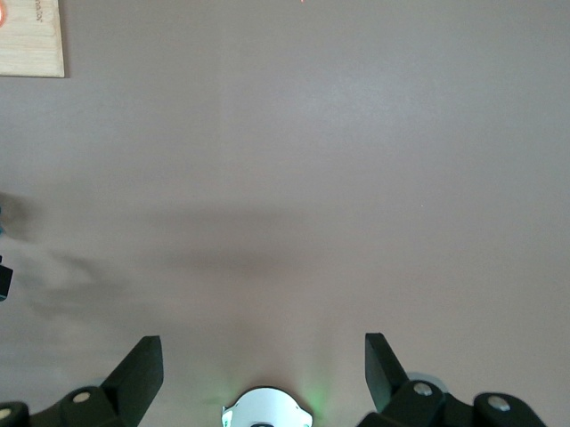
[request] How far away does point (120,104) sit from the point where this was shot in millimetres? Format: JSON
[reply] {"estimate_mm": 618}
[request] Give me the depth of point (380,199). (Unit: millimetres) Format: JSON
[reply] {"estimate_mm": 633}
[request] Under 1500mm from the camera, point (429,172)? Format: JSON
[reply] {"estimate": true}
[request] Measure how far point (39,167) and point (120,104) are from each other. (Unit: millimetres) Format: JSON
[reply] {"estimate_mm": 202}
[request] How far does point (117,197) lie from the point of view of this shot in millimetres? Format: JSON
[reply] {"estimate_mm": 651}
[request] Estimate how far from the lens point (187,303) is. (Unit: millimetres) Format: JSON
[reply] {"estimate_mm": 688}
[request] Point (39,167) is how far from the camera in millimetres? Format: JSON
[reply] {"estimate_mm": 645}
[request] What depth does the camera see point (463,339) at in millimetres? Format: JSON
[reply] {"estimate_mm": 678}
